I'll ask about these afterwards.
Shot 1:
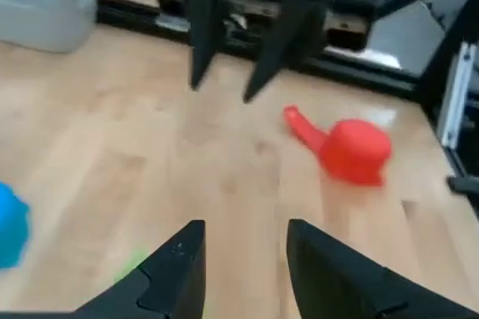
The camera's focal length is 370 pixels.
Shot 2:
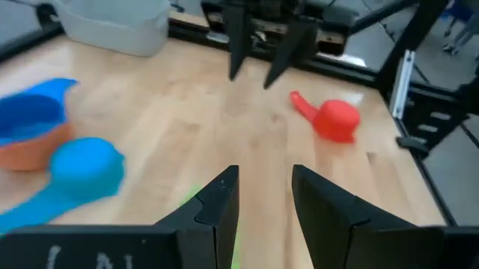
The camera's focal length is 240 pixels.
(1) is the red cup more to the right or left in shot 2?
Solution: right
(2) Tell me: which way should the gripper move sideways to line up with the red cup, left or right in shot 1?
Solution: right
